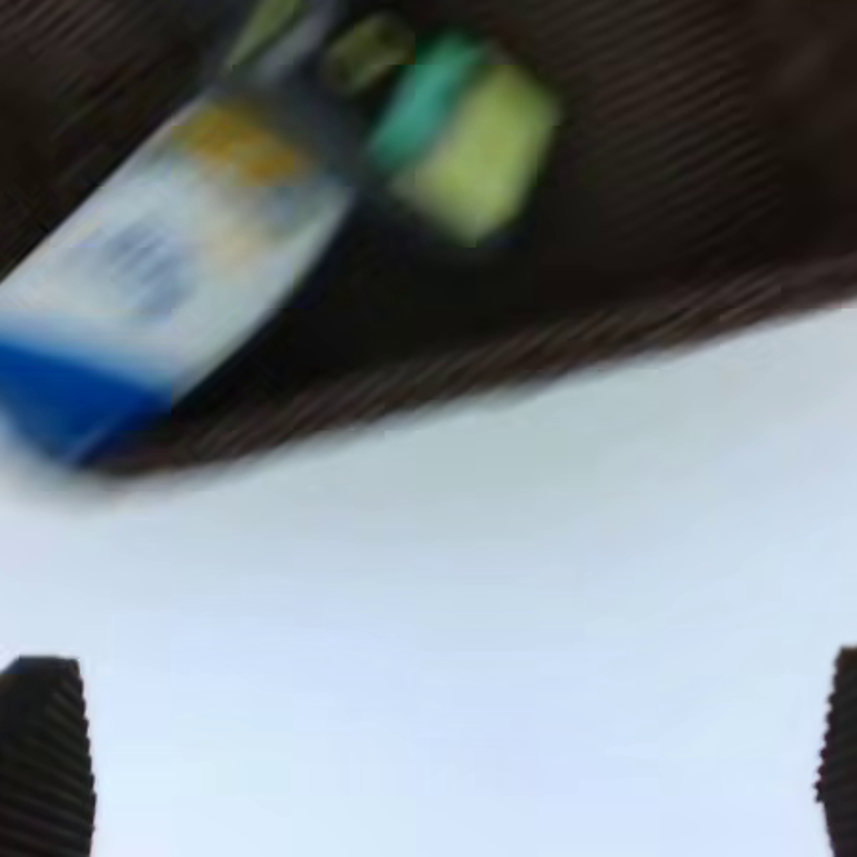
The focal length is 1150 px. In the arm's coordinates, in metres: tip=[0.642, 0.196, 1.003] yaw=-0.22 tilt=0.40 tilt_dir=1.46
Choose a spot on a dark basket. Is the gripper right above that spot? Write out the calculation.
Dark basket: at (781, 147)
Where the gripper would land: (469, 485)
Error right in the image ≈ 0.107 m
Error up in the image ≈ 0.116 m
Image right, in the arm's axes = (cos(yaw), sin(yaw)) = (cos(-0.22), sin(-0.22)) = (0.976, -0.218)
Image up, in the arm's axes = (-sin(yaw), cos(yaw)) = (0.218, 0.976)
Move = error right × image right + error up × image up = 0.107 × (0.976, -0.218) + 0.116 × (0.218, 0.976) = (0.130, 0.090) m
New position = tip + move = (0.642, 0.196) + (0.130, 0.090) = (0.772, 0.286) m
Length of the move = √(0.130² + 0.090²) = 0.158 m
Lined up (within 0.02 m)? 0.158 ≥ 0.02, so no
